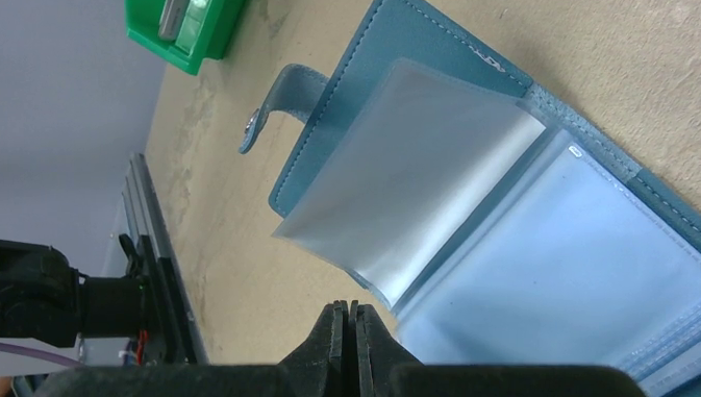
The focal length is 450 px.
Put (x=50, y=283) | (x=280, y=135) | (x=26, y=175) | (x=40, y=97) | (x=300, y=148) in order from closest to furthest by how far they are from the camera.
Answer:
(x=300, y=148) < (x=280, y=135) < (x=50, y=283) < (x=40, y=97) < (x=26, y=175)

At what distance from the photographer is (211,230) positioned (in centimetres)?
38.9

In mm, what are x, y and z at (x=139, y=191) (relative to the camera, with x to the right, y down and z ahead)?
(-295, -10, 633)

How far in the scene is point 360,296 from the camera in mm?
212

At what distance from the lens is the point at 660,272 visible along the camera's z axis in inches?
4.39

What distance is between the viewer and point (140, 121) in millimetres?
680

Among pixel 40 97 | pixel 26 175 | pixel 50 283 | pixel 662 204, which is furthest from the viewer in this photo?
pixel 26 175

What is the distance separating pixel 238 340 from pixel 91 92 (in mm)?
487

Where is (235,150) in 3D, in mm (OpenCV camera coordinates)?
(-92, -38, 366)

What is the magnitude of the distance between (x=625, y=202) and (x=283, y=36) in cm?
26.4

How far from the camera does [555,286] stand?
0.424 ft

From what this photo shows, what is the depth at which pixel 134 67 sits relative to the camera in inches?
25.12

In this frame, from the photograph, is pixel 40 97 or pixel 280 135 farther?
pixel 40 97

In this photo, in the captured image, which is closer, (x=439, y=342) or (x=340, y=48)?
(x=439, y=342)

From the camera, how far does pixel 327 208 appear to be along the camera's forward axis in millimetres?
144

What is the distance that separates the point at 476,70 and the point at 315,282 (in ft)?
0.496

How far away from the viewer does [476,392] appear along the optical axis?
33mm

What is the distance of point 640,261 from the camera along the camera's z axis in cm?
11.5

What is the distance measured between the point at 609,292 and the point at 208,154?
0.369 meters

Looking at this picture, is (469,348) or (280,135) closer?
(469,348)

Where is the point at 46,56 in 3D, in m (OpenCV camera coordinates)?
(-0.392, -0.182, 0.587)

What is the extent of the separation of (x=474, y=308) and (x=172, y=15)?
1.182 feet

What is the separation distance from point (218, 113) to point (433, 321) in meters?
0.320
